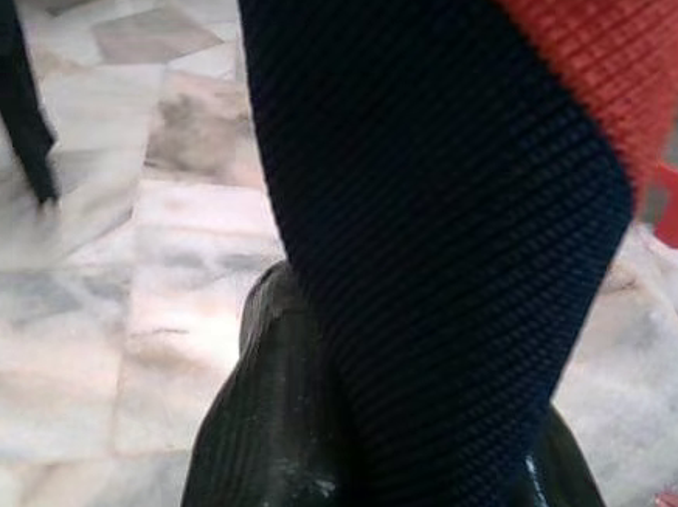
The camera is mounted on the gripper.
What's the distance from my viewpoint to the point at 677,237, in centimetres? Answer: around 107.3 centimetres
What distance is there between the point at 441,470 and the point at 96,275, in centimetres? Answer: around 103.9 centimetres
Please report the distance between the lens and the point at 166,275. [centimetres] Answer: around 101.6 centimetres
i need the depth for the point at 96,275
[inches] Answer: around 39.8 inches
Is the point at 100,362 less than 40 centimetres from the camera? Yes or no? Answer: no
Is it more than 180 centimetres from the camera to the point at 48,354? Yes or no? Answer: no
